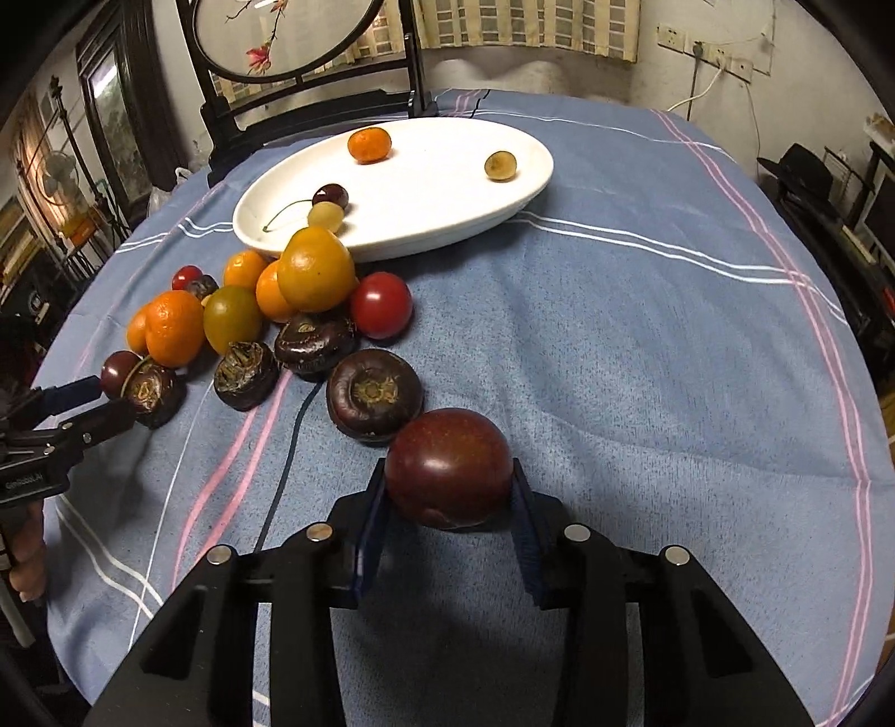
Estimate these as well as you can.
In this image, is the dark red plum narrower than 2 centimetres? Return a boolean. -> False
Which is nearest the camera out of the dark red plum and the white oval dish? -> The dark red plum
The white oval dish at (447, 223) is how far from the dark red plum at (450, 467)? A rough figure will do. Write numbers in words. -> Twelve centimetres
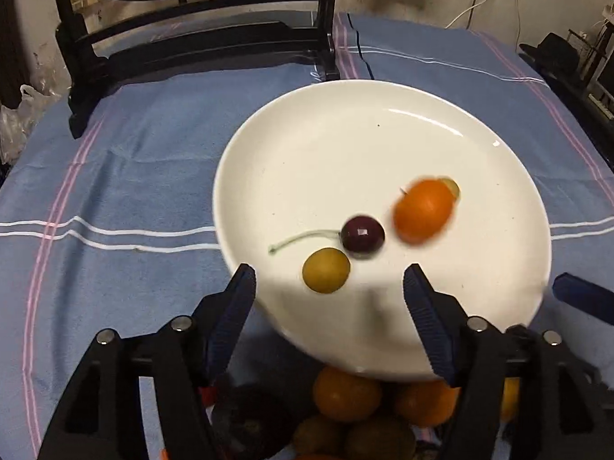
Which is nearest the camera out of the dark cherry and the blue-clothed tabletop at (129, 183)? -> The dark cherry
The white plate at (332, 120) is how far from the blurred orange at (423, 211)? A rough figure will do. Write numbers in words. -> Thirteen centimetres
